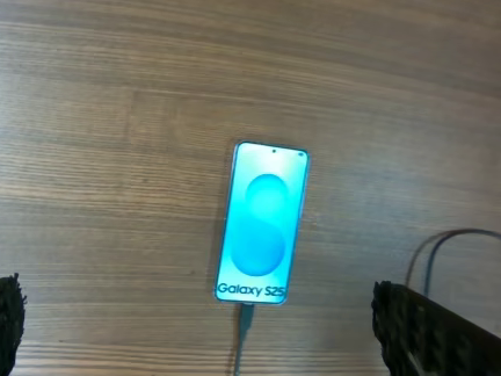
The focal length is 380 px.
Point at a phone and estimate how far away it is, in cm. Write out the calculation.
Location: (270, 167)
Endpoints: (251, 302), (273, 147)
Size in the image = √((273 - 251)² + (302 - 147)²) = 157 px
Actual size ≈ 14.3 cm
Distance = focal length · actual size / size in the image = 380 · 14.3 / 157 = 34.6 cm
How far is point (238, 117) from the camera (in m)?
0.336
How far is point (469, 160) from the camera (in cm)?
39.0
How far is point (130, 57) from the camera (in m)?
0.312
